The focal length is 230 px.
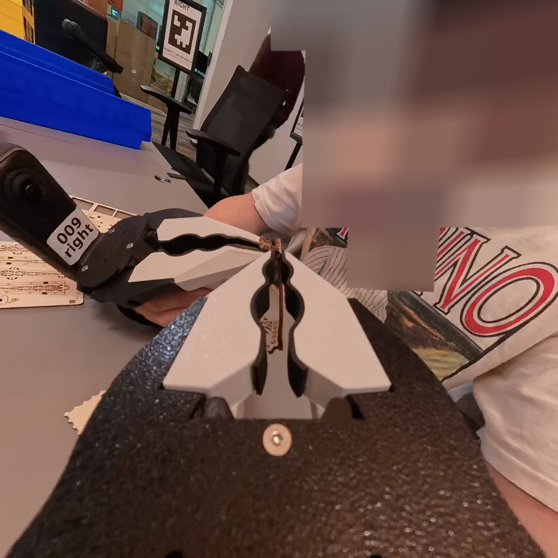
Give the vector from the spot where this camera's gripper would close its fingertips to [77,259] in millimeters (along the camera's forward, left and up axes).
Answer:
(40, 166, 1)

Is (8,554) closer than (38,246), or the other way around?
(8,554)

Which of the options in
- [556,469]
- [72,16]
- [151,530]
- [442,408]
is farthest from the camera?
[72,16]

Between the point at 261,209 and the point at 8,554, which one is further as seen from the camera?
the point at 261,209

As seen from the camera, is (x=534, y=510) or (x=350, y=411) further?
(x=534, y=510)

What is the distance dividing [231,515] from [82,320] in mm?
249

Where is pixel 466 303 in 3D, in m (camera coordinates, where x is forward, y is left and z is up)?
(0.271, -0.217, -0.029)

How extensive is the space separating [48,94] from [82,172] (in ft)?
0.637

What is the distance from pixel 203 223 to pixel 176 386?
5.40 inches

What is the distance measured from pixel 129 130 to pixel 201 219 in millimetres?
581

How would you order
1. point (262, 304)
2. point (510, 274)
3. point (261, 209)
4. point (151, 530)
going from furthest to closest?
point (261, 209) > point (510, 274) > point (262, 304) > point (151, 530)

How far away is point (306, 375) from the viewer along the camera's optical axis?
0.227ft

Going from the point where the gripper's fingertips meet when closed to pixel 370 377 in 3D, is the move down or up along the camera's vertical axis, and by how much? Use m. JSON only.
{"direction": "down", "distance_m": 0.042}

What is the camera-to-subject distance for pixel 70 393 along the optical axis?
175 millimetres

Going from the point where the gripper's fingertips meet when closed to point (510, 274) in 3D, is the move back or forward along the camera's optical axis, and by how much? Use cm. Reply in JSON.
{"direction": "forward", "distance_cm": 9.5}

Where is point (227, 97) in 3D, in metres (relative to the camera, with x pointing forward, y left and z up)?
(1.300, 0.285, 1.006)

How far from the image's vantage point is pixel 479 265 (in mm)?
265

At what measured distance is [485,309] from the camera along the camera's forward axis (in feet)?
0.855

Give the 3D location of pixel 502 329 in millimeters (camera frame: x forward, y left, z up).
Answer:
(250, -239, -54)

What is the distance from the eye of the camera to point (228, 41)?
3050 mm

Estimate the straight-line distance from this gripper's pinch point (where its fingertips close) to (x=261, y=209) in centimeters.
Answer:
31.3

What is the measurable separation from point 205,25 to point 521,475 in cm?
727.9

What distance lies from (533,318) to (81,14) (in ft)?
4.051

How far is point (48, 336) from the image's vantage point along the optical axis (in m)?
0.195

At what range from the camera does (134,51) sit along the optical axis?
12.581ft

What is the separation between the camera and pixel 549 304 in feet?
0.748

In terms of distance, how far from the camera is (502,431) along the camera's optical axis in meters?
0.232
